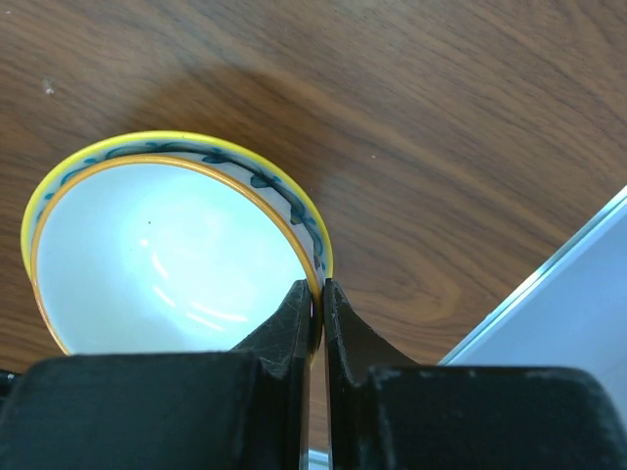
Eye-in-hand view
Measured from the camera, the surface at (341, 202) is 20.7 centimeters away.
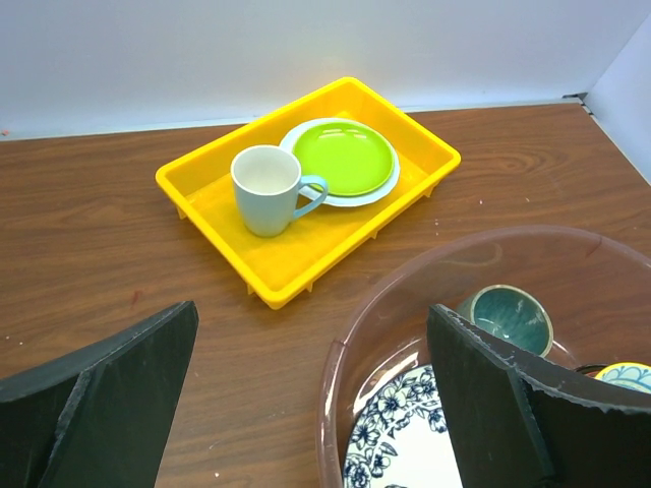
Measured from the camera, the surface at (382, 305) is 36.4 centimeters away.
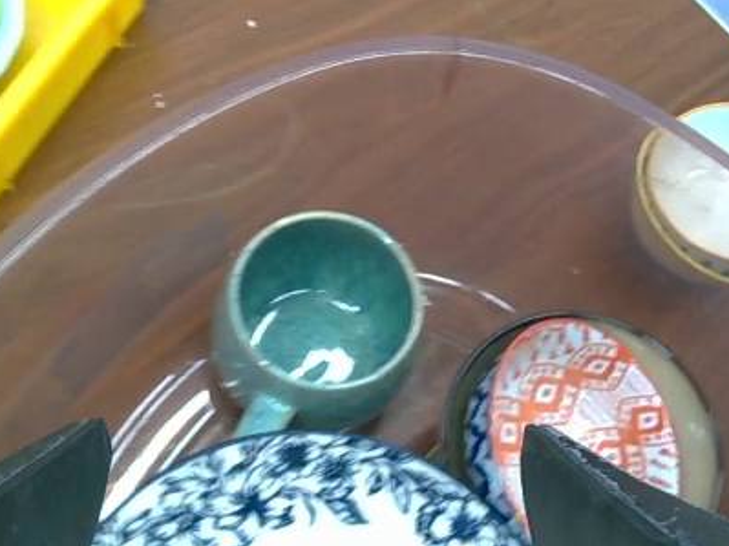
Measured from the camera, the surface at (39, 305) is 26.6 centimeters away.
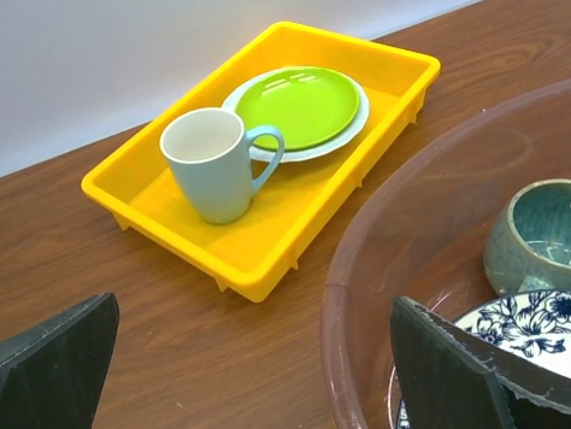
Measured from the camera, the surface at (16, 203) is 57.7 centimeters away.
